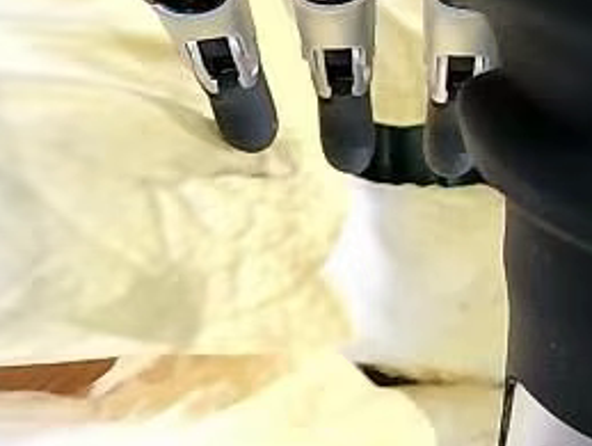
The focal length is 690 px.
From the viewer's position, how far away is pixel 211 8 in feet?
0.504

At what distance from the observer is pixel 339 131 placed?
215mm

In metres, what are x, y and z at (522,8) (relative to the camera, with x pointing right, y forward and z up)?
(0.019, 0.060, 0.018)

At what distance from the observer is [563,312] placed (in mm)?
71

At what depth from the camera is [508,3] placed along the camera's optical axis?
0.203 feet

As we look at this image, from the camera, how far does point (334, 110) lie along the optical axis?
0.674ft

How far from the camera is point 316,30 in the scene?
0.175 meters

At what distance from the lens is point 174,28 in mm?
159

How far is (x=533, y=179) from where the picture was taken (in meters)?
0.064

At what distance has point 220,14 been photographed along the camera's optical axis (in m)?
0.158

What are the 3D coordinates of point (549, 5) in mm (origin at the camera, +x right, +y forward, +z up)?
(21, 58, 18)
